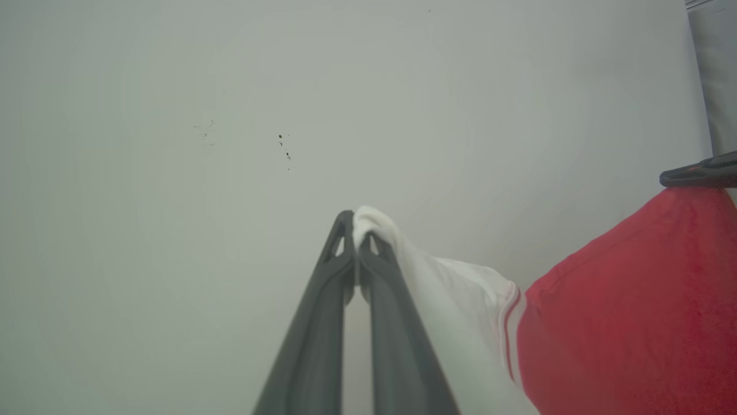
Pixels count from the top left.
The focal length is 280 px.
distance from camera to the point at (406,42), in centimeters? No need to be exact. ~48 cm
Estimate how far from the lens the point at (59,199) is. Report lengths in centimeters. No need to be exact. ~33 cm
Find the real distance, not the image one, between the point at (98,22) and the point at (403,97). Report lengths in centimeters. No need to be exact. ~45 cm
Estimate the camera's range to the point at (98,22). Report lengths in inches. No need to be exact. ~14 in
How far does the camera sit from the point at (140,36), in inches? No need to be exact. ~14 in
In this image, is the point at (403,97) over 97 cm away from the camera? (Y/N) N
